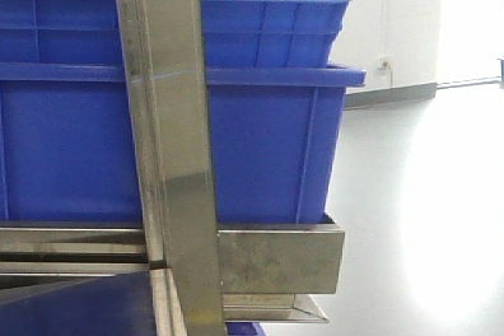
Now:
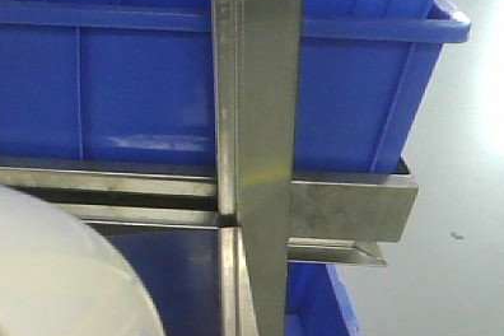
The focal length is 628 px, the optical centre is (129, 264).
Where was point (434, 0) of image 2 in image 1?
[330, 56]
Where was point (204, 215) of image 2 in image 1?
[135, 266]
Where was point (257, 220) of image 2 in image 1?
[187, 263]
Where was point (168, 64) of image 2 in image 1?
[89, 117]
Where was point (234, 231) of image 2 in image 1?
[165, 271]
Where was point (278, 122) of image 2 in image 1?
[195, 153]
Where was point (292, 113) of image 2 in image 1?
[208, 142]
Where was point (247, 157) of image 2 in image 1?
[170, 192]
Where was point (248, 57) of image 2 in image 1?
[160, 87]
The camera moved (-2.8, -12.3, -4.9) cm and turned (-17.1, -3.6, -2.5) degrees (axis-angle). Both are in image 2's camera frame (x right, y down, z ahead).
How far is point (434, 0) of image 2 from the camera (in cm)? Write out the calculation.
Match in image 1: (330, 56)
Lens distortion: small
With the camera's turn undone = (330, 56) rotated by (17.1, 3.6, 2.5) degrees = (428, -179)
Disparity in y = -179 - 0 = -179 px
Pixels from centre = -179 - 264 = -443 px
Depth = (focal length * move down - pixels from centre * move ahead) / disparity = (628 * (-12.3) - (-443) * (-4.9)) / (-179) = (-7724.4 - 2170.7) / (-179) = -9895.1 / (-179) = 55.3 cm
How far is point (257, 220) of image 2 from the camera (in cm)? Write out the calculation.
Match in image 1: (187, 263)
Lens distortion: small
With the camera's turn undone = (187, 263) rotated by (17.1, 3.6, 2.5) degrees = (235, 73)
Disparity in y = 73 - 220 = -147 px
Pixels from centre = 73 - 264 = -191 px
Depth = (focal length * move down - pixels from centre * move ahead) / disparity = (628 * (-12.3) - (-191) * (-4.9)) / (-147) = (-7724.4 - 935.9) / (-147) = -8660.3 / (-147) = 58.9 cm
